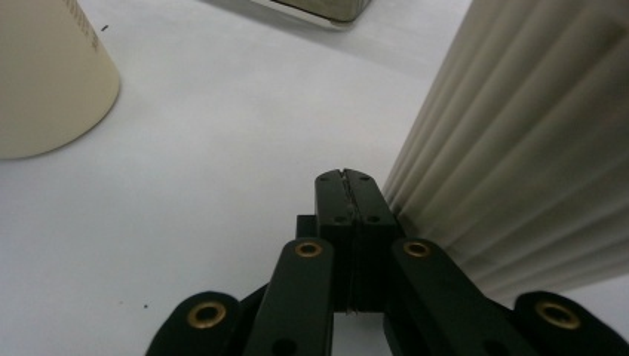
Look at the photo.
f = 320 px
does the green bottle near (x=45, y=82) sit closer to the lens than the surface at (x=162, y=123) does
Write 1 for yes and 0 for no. 1
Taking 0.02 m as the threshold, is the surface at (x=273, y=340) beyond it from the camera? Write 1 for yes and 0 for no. 1
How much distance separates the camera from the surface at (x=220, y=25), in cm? I'd say 20.5 cm.
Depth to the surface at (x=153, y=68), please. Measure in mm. Its depth is about 183 mm.
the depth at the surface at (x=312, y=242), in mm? It's 74 mm away.
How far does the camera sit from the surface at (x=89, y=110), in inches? Estimated at 6.0 in.
